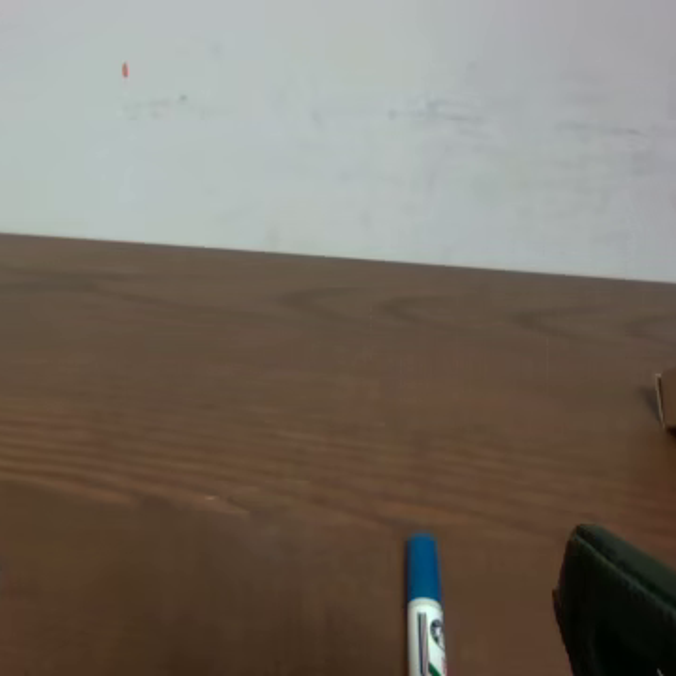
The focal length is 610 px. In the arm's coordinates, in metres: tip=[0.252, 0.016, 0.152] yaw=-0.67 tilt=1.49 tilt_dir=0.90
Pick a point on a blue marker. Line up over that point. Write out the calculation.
Blue marker: at (425, 613)
Going straight down, the gripper lands: below the picture
Offset right in the picture ~ 0.073 m
Offset up in the picture ~ 0.099 m
Picture right, in the arm's axes = (cos(yaw), sin(yaw)) = (cos(-0.67), sin(-0.67)) = (0.784, -0.621)
Picture up, in the arm's axes = (-sin(yaw), cos(yaw)) = (0.621, 0.784)
Move = offset right * picture right + offset up * picture up = 0.073 * (0.784, -0.621) + 0.099 * (0.621, 0.784) = (0.119, 0.032) m
Target = tip + move = (0.252, 0.016) + (0.119, 0.032) = (0.371, 0.048) m
Length of the move = sqrt(0.119**2 + 0.032**2) = 0.123 m
Lined up to begin with (within 0.02 m)? 0.123 >= 0.02, so no
